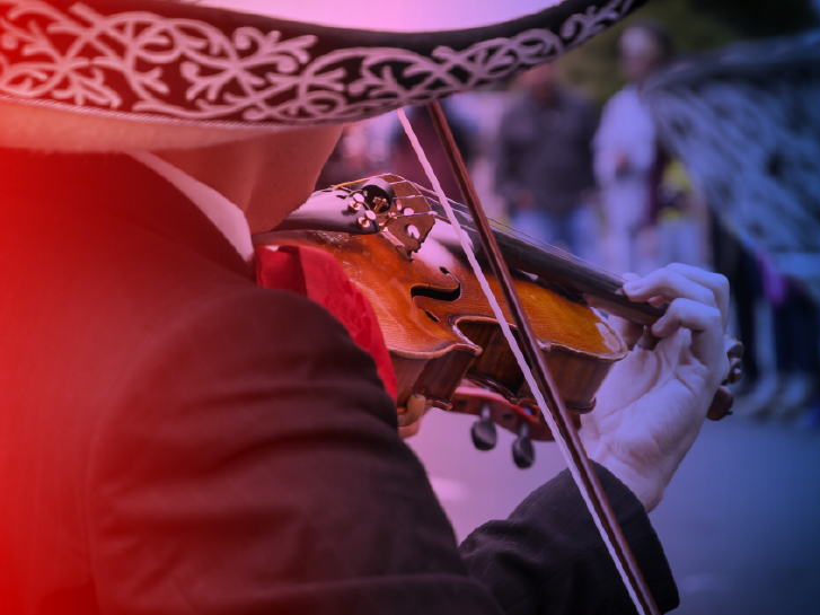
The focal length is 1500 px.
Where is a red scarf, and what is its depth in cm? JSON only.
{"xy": [328, 295], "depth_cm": 104.9}
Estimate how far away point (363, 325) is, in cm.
109.6
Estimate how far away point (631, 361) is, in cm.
138.4
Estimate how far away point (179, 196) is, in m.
0.95
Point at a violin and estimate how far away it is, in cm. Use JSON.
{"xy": [461, 313], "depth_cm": 134.5}
